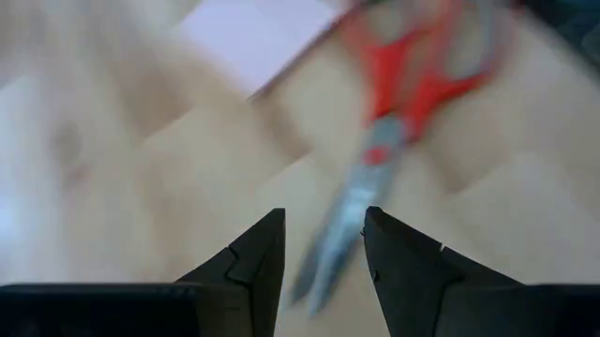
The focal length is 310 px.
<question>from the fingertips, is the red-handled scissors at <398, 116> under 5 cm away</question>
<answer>No.</answer>
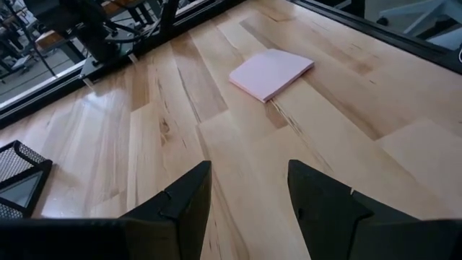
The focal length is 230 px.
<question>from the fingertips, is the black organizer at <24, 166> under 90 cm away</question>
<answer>Yes.</answer>
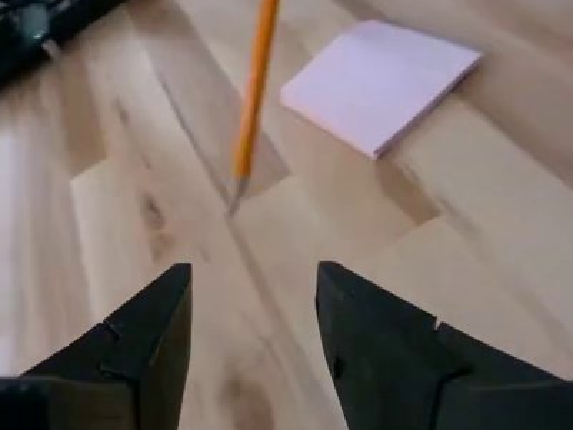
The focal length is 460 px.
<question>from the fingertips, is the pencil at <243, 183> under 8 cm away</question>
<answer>No.</answer>
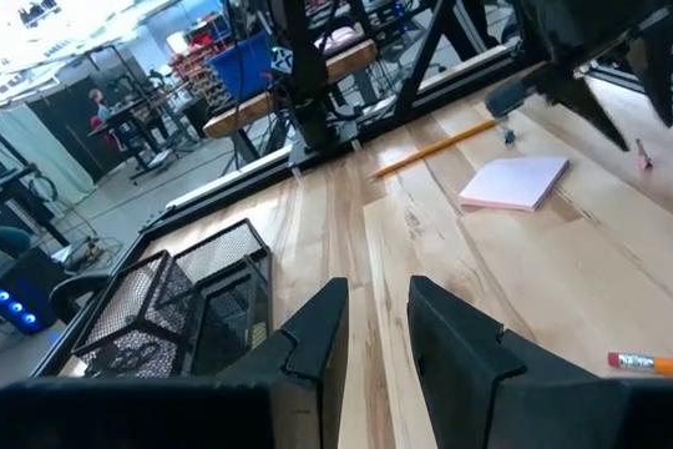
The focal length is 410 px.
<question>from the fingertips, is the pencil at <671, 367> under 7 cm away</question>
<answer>No.</answer>
